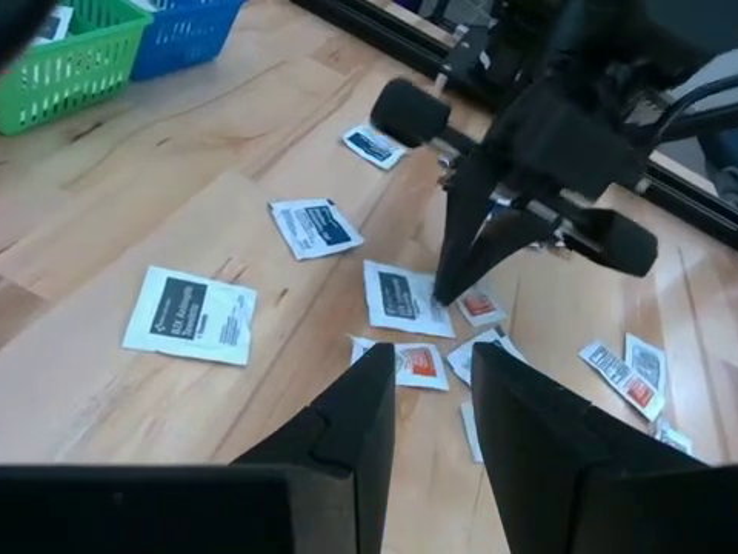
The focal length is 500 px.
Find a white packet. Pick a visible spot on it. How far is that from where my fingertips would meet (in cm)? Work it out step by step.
Where the fingertips would meet: at (436, 368), depth ≈ 11.0 cm
White packet: at (194, 310), depth ≈ 25.4 cm
Forward = object depth − fingertip depth = 25.4 − 11.0 = 14.4 cm
Right of the fingertips ≈ -11.0 cm
Down from the fingertips ≈ -0.5 cm
Distance = √(forward² + right² + down²) = √(14.4² + (-11.0)² + (-0.5)²) = 18.1 cm
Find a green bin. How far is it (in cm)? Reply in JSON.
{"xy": [71, 71], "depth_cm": 28.3}
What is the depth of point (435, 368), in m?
0.288
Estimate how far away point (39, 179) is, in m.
0.270
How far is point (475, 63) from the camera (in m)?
0.578
